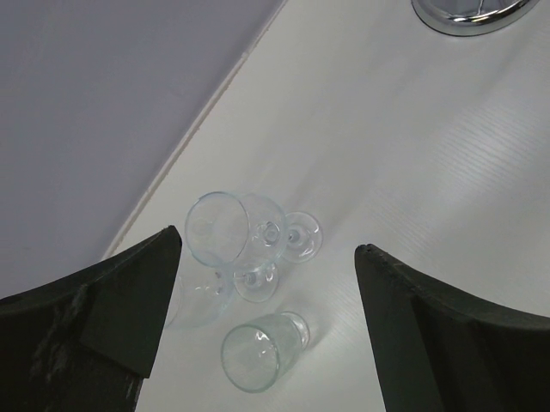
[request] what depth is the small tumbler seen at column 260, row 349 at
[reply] 0.341 m
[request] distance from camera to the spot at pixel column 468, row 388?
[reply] 0.070 m
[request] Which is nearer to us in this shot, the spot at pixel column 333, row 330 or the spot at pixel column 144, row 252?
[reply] the spot at pixel column 144, row 252
